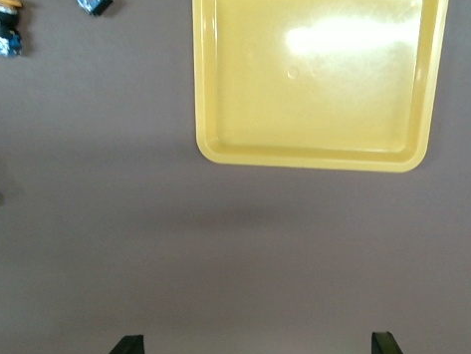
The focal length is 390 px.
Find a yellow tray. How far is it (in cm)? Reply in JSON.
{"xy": [203, 70], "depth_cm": 53.9}
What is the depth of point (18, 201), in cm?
64.7
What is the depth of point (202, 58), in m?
0.534
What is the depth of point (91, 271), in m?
0.677
